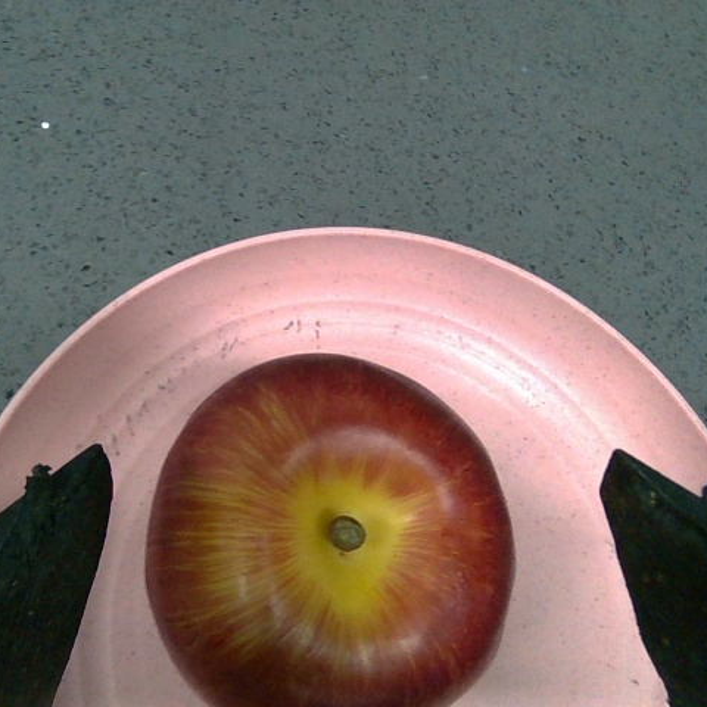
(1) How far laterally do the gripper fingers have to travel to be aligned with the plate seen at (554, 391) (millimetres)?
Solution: 74 mm right to line up with the plate.
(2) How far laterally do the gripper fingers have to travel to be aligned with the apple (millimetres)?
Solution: 4 mm left to line up with the apple.
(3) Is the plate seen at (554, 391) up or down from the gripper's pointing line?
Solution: It's down.
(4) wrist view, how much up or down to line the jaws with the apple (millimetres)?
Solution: Shift 10 mm down to line up.
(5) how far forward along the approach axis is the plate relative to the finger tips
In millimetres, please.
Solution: 81 mm in the pointing direction.
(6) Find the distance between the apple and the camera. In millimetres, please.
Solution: Depth: 102 mm.
